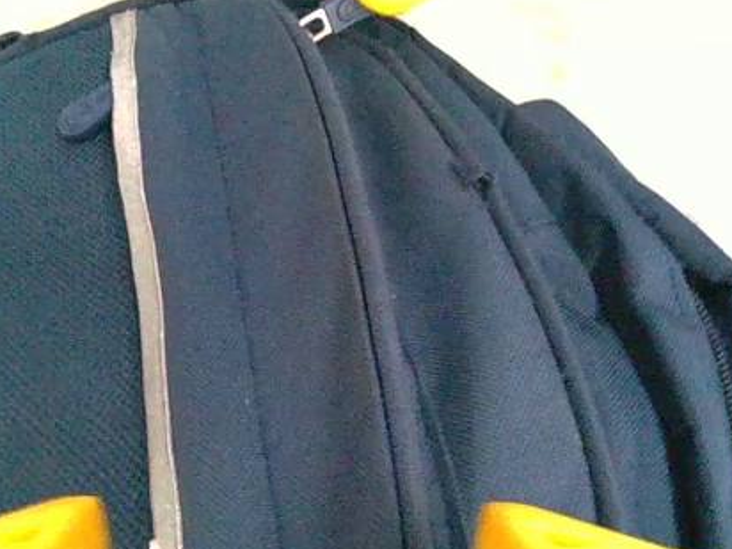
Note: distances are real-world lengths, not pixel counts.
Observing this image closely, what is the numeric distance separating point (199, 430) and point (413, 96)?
11.1 cm

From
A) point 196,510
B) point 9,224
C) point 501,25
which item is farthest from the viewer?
point 501,25

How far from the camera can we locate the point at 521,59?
327mm

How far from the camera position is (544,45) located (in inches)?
12.97

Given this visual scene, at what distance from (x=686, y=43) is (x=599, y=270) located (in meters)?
0.181

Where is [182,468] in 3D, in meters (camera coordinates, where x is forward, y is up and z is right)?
(0.143, -0.041, -0.039)

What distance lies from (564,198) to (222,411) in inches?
4.35

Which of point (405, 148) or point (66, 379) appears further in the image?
point (405, 148)

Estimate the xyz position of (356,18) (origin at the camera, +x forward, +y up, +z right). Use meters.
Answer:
(0.206, 0.075, -0.003)

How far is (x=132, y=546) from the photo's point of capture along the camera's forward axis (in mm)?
137

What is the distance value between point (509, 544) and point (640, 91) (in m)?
0.269

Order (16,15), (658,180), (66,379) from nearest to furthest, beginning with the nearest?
(66,379) < (658,180) < (16,15)

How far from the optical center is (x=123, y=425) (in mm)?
152

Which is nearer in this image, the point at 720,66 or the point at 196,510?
the point at 196,510

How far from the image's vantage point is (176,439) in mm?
146

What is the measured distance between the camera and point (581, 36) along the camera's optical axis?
0.329 m

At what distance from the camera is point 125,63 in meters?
0.202

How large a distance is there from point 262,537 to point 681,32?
291mm

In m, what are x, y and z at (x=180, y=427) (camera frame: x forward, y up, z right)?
(0.147, -0.033, -0.040)

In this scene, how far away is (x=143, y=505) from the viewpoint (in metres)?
0.141

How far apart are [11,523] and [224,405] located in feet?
0.236

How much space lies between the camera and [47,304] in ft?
0.567

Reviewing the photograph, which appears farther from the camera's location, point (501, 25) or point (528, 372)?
point (501, 25)
